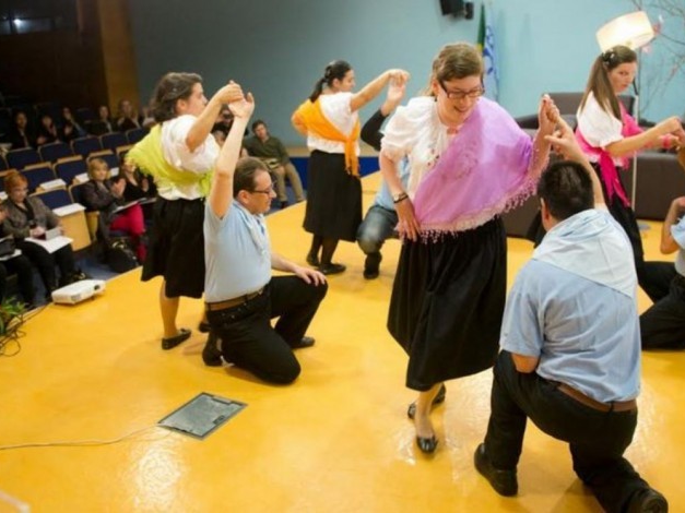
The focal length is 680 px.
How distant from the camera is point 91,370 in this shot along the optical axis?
324cm

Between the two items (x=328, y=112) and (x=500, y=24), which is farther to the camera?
(x=500, y=24)

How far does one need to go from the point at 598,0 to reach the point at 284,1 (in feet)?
14.1

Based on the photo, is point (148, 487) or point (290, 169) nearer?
point (148, 487)

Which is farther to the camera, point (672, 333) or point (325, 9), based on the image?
point (325, 9)

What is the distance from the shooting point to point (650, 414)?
262 centimetres

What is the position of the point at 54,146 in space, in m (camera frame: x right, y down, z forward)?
(-2.94, -1.12, 6.99)

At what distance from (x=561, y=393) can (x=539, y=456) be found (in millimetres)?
624

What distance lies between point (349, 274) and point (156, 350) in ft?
4.72

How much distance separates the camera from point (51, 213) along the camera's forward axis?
15.8 feet

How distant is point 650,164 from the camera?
16.8 ft

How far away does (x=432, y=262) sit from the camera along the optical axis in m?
2.24

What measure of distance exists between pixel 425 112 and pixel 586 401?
0.99 meters

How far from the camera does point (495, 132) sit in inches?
81.3

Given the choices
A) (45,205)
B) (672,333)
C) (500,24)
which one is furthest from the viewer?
(500,24)

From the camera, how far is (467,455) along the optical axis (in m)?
2.41

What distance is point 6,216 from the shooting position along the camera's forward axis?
15.0ft

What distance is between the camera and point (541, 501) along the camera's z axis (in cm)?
216

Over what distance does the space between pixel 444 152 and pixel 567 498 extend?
1183 millimetres

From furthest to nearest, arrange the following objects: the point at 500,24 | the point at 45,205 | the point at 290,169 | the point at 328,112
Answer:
the point at 500,24 → the point at 290,169 → the point at 45,205 → the point at 328,112

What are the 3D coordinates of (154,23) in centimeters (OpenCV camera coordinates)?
(-292, -363, 1061)

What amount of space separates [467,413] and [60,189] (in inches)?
152

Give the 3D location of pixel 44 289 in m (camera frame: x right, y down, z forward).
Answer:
(-2.07, 0.23, 4.75)
